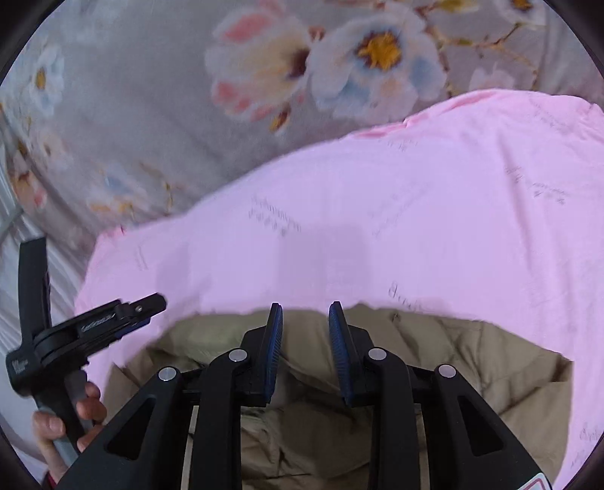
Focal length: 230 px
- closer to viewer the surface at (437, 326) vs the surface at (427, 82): the surface at (437, 326)
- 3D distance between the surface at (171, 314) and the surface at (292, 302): 0.211m
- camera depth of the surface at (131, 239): 0.478m
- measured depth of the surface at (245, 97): 0.286m
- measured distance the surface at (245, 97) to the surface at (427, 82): 0.282m
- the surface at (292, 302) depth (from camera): 0.224m
